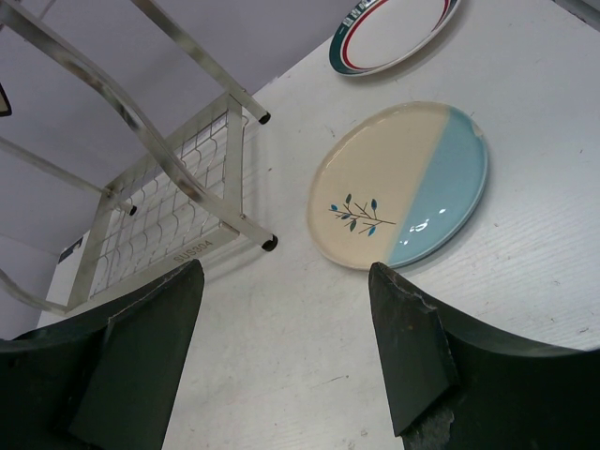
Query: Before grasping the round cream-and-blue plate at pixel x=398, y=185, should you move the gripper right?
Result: yep
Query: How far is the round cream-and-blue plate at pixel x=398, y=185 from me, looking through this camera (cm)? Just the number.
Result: 39
